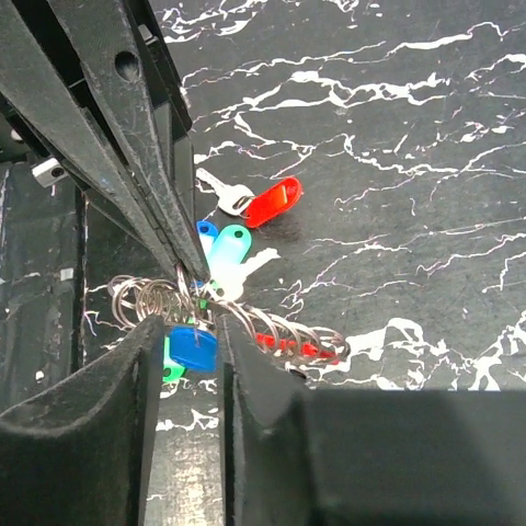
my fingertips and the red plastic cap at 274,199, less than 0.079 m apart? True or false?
false
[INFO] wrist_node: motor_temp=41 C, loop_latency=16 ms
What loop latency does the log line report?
The log line reports a loop latency of 16 ms.
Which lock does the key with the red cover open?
I can't tell from the photo which lock that key opens.
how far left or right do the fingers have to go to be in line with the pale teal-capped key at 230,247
0.022 m right
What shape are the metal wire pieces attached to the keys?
They are round, coiled rings.
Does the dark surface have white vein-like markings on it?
Yes, white veins run across the dark surface.
